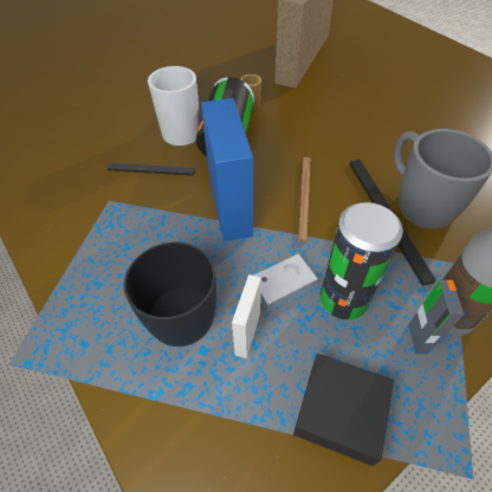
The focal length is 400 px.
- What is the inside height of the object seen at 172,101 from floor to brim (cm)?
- Roughly 9 cm.
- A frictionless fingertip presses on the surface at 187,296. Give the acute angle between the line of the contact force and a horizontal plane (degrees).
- Roughly 90°.
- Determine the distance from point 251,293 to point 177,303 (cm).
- Roughly 11 cm.
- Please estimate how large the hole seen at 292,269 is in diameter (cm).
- Roughly 2 cm.
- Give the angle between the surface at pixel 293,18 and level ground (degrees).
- Roughly 90°.
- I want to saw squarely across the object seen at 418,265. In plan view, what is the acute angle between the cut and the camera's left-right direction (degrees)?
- Roughly 13°.
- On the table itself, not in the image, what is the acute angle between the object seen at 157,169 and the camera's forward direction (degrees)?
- Roughly 83°.
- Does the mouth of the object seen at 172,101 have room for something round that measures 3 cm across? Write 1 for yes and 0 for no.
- 1
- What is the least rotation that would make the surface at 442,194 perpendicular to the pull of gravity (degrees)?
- Roughly 88°.
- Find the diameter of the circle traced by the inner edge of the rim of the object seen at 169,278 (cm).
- Roughly 8 cm.
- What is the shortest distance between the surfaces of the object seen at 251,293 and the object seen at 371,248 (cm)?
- Roughly 7 cm.
